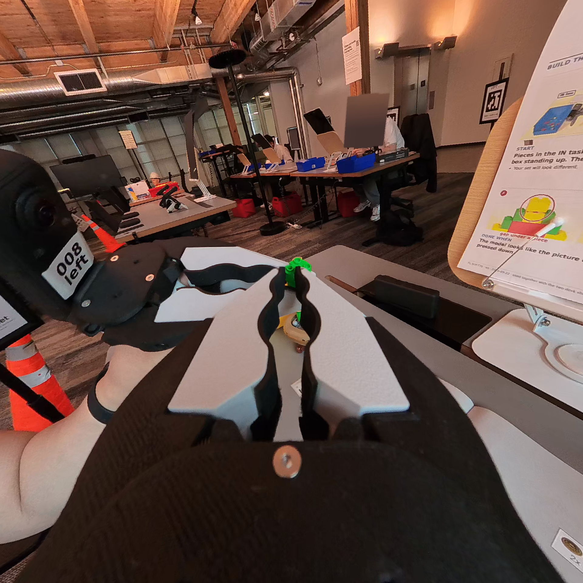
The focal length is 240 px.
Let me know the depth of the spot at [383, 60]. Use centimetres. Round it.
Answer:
496 centimetres
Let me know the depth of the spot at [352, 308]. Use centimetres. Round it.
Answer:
10 centimetres
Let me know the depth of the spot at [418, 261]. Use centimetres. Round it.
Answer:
204 centimetres
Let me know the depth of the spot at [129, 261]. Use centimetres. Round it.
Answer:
18 centimetres
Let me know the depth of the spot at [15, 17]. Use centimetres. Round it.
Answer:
370 centimetres
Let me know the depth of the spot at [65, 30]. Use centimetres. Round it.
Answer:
419 centimetres
